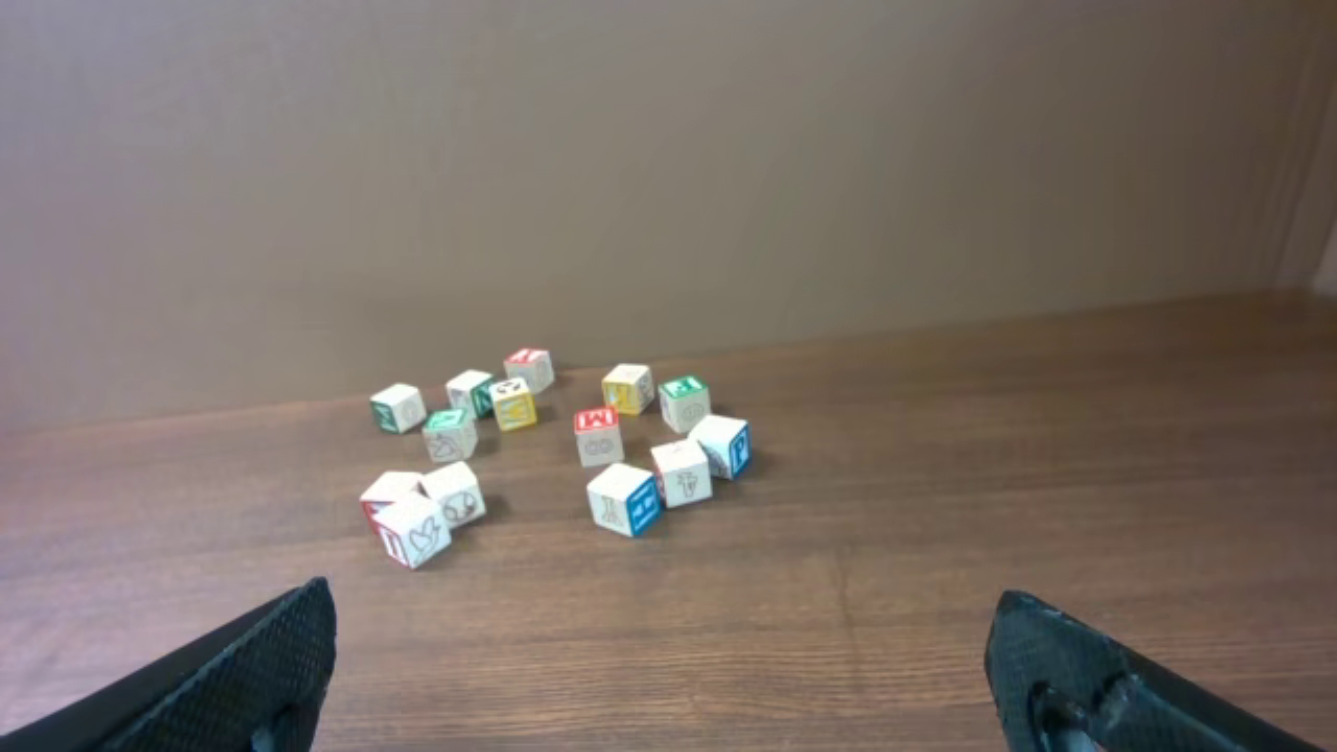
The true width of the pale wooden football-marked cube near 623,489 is 4.2 cm.
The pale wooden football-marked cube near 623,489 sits 40.2 cm from the camera.
